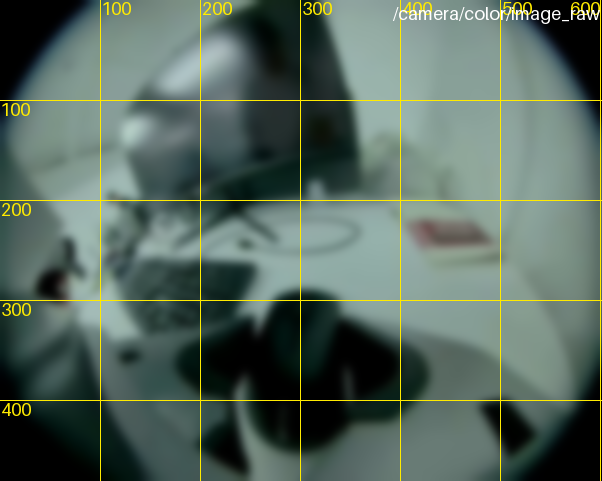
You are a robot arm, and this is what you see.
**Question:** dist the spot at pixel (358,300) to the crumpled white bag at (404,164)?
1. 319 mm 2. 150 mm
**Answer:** 1. 319 mm

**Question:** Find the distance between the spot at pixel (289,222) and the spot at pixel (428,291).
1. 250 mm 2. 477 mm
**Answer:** 1. 250 mm

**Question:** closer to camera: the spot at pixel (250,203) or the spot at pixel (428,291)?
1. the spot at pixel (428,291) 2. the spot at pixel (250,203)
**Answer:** 1. the spot at pixel (428,291)

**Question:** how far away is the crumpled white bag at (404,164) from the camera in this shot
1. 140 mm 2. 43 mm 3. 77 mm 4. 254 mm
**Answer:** 4. 254 mm

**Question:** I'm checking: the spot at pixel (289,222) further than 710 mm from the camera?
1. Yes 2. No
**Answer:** 2. No

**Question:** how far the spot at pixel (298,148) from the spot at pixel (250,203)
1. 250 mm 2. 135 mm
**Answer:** 1. 250 mm

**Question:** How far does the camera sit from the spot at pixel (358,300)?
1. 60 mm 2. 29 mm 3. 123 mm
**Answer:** 3. 123 mm

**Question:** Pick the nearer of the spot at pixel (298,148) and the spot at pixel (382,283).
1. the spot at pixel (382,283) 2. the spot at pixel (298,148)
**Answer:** 1. the spot at pixel (382,283)

